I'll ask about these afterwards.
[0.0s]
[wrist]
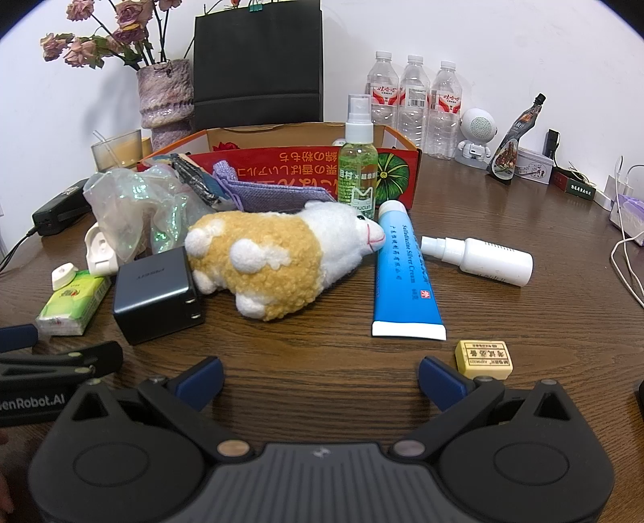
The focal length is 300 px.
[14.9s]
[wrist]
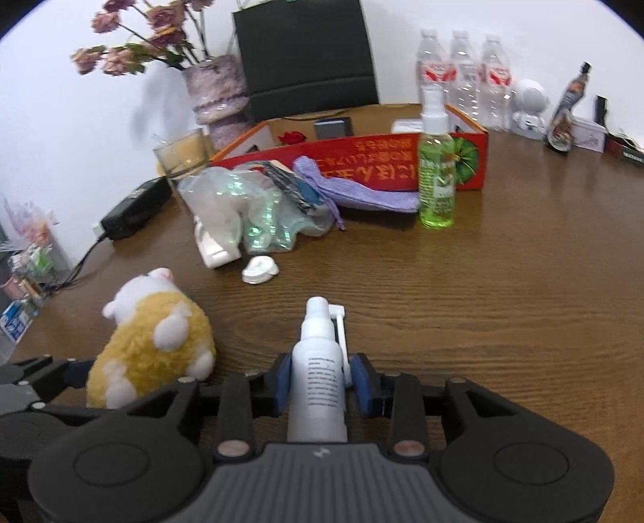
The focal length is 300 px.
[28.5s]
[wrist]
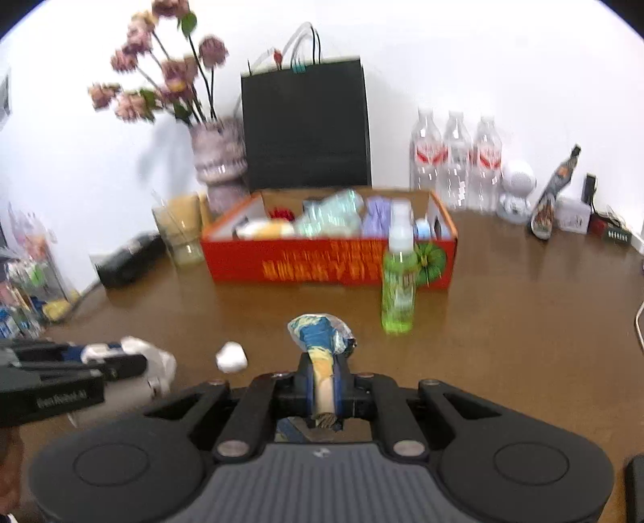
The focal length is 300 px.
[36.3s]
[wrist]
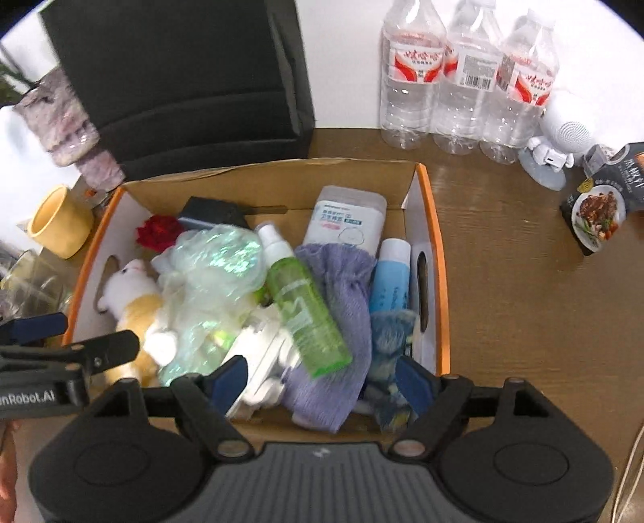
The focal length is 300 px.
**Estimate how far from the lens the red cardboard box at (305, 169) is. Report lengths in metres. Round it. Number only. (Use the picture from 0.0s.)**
0.29

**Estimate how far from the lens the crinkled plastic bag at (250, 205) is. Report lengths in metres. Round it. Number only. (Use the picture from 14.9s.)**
0.23

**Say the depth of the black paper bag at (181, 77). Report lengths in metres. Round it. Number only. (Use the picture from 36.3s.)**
0.20

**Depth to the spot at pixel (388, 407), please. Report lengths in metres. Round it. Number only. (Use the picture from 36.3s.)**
0.20

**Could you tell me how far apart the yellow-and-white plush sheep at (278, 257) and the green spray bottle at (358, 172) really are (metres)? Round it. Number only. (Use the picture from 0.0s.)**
0.11

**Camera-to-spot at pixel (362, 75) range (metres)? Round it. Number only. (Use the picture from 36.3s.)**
0.30

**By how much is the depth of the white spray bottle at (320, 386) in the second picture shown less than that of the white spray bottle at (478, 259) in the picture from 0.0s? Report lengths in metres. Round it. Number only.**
0.09

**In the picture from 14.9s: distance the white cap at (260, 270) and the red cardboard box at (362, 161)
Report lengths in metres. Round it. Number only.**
0.16

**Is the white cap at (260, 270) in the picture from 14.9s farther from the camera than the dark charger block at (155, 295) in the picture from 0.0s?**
yes

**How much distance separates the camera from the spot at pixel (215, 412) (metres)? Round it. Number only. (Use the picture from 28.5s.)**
0.07

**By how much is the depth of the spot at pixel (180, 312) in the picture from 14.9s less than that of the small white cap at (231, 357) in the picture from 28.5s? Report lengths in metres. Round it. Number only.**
0.05

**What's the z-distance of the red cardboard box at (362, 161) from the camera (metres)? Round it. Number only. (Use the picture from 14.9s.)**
0.30

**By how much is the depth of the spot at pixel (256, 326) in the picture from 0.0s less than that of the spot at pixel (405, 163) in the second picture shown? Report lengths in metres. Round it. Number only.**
0.11

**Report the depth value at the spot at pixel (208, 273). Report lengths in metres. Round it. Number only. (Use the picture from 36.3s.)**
0.21

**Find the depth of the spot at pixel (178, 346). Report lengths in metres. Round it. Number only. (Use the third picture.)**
0.23

